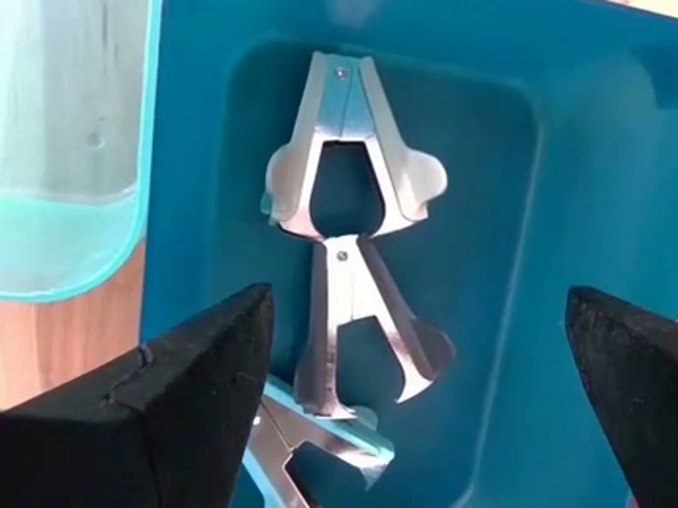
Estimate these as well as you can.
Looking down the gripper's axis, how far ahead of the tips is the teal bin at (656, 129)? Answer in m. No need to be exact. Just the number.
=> 0.04
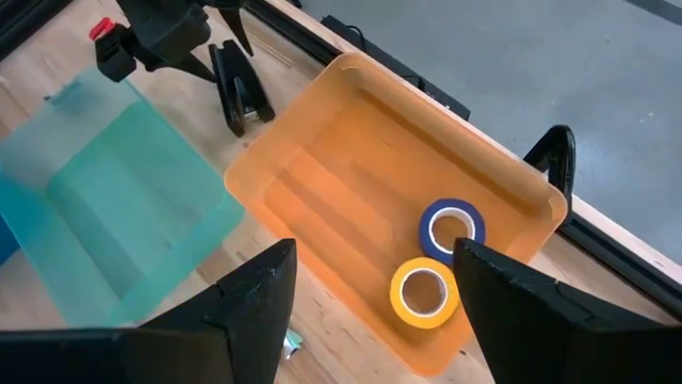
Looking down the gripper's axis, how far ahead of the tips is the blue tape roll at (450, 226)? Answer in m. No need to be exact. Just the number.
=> 0.22
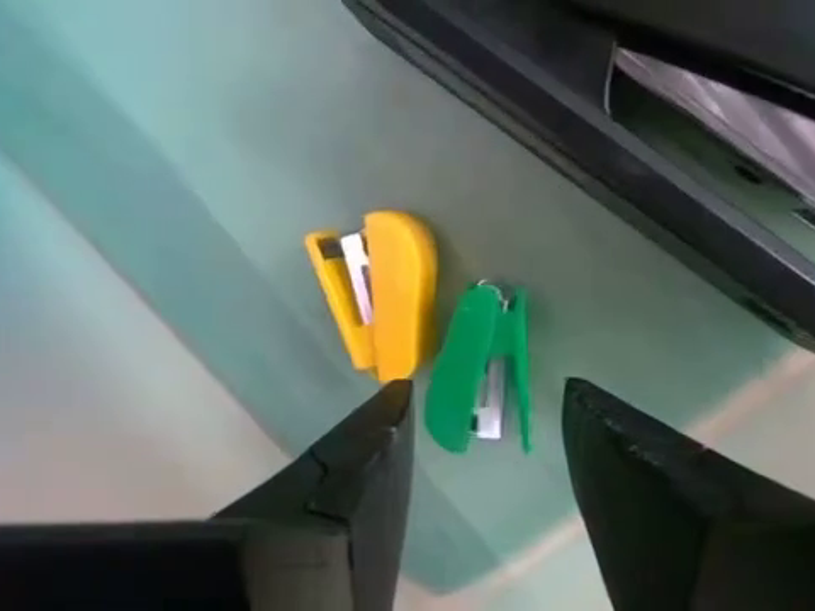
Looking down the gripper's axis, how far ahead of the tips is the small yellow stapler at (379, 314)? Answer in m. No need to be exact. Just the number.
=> 0.02
